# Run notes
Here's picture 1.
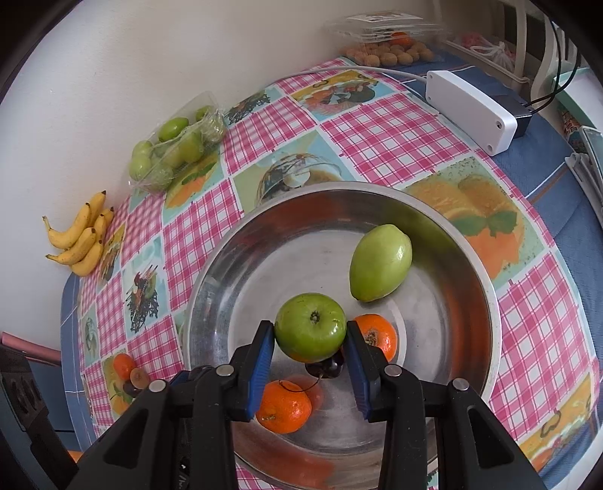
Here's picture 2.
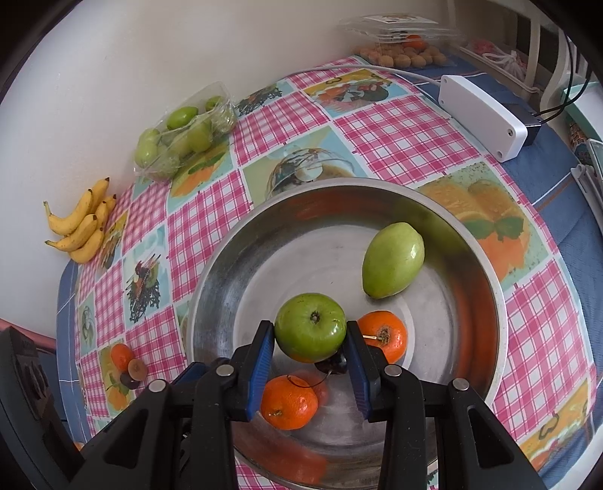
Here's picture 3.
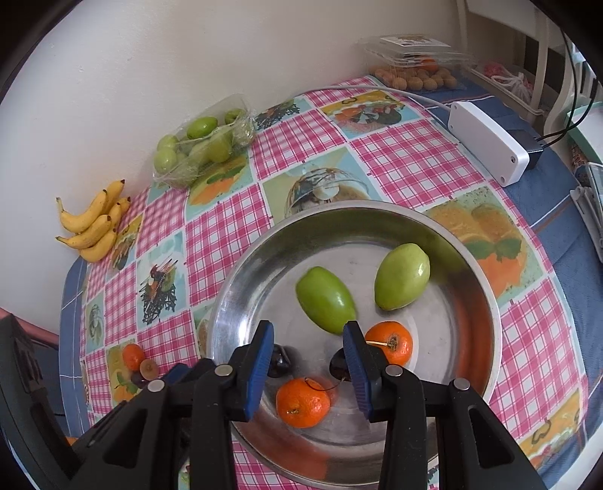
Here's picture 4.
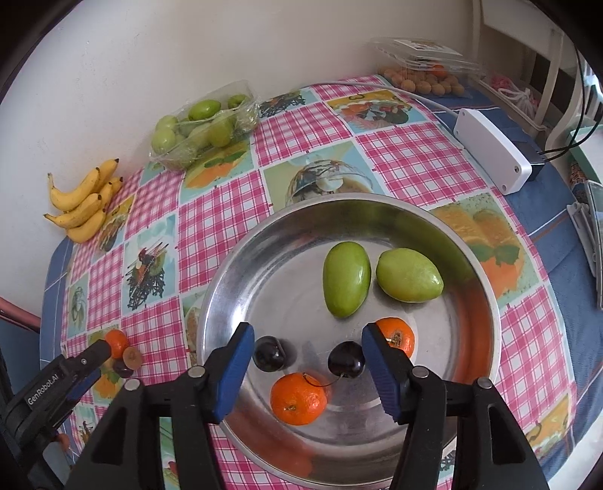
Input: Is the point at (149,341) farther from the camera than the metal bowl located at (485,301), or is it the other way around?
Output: point at (149,341)
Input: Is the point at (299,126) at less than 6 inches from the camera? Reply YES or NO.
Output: NO.
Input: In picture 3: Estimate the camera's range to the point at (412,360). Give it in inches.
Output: 6.3
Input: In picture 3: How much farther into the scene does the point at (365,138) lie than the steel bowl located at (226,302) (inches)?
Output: 2.3
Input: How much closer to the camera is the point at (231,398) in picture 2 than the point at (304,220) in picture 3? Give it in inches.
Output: 5.3
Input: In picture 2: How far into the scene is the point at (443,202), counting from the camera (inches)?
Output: 6.7
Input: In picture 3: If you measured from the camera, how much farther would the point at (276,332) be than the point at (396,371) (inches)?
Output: 5.1
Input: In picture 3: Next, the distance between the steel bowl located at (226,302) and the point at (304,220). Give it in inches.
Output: 3.9
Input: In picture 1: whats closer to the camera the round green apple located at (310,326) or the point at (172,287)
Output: round green apple located at (310,326)
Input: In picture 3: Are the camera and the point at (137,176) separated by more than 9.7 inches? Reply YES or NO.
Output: YES.
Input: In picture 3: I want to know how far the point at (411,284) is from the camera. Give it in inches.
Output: 5.9
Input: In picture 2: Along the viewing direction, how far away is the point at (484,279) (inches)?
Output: 4.6
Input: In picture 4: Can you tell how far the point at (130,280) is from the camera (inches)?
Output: 10.1
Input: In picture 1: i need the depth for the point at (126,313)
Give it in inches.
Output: 10.4
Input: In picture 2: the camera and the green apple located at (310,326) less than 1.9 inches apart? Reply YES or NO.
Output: NO.
